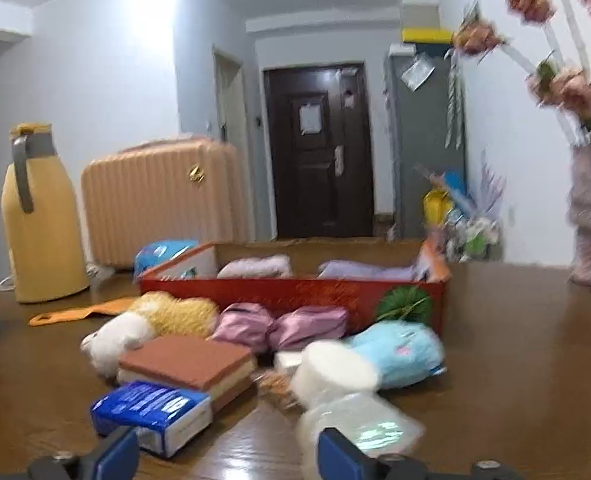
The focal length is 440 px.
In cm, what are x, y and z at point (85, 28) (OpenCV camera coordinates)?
(-155.0, -177.8, 295.6)

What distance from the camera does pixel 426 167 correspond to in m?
3.134

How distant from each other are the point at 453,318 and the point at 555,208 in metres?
1.173

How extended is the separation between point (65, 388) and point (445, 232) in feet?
8.022

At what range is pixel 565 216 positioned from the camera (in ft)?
4.229

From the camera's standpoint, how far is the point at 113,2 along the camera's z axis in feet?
9.476

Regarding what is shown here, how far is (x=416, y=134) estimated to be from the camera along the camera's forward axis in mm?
3111

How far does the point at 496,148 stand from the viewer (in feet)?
7.180

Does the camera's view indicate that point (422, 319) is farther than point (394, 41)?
No

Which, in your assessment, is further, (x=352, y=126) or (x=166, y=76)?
(x=352, y=126)

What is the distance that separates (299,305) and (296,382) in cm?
13.0

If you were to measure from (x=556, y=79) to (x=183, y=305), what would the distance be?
0.598 metres

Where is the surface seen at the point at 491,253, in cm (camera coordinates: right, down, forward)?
(101.7, 2.5, 214.2)

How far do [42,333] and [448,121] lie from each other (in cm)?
309.0

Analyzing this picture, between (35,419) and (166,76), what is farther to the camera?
(166,76)

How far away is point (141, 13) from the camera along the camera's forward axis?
2.869m

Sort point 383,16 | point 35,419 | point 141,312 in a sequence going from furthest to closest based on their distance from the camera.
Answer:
point 383,16 → point 141,312 → point 35,419

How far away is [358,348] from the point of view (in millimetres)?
356

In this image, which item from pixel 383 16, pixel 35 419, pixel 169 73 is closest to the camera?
pixel 35 419

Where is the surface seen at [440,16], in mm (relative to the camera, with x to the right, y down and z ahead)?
(1311, -2007, 3399)

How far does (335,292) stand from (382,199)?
4608mm

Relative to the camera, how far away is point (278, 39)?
482.4cm

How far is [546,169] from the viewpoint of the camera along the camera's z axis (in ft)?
4.795
